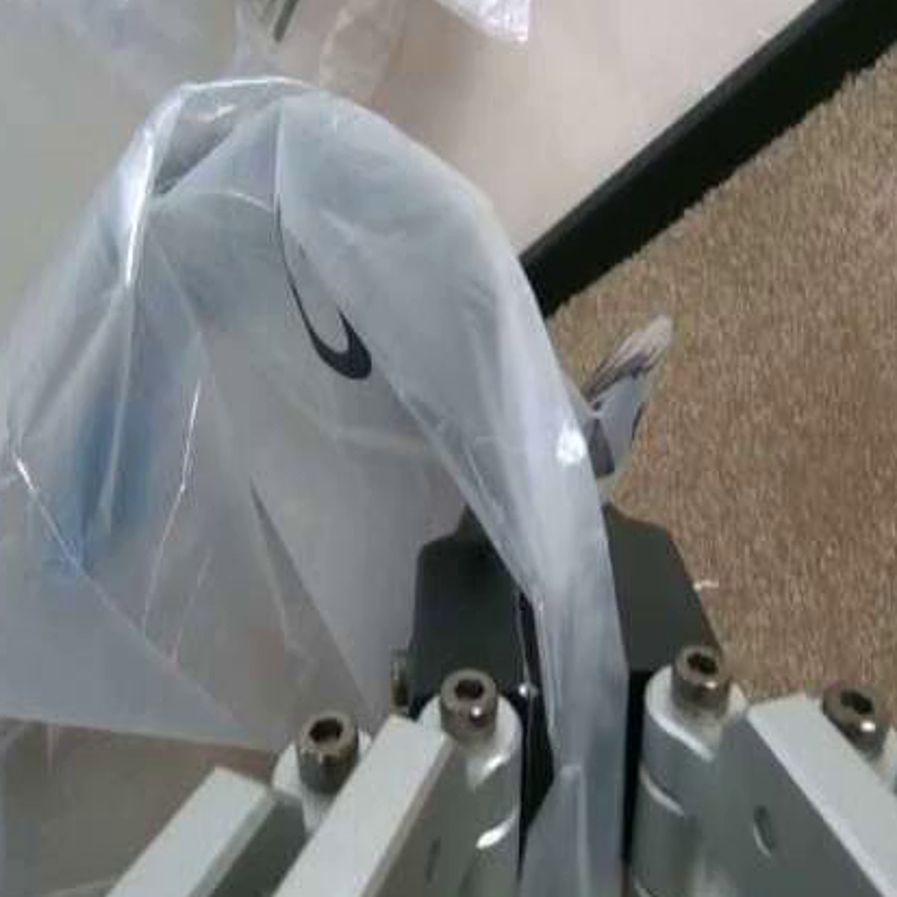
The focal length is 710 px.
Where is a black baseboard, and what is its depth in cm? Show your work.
Location: (841, 33)
Endpoints: (712, 92), (758, 150)
Size in the image = sqrt((758 - 712)^2 + (150 - 92)^2) = 74 px
Actual size ≈ 4.5 cm
Depth = focal length * actual size / size in the image = 710 * 4.5 / 74 = 43.2 cm
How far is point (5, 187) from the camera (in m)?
0.441
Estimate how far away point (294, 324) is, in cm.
14.0
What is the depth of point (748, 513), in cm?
40.2
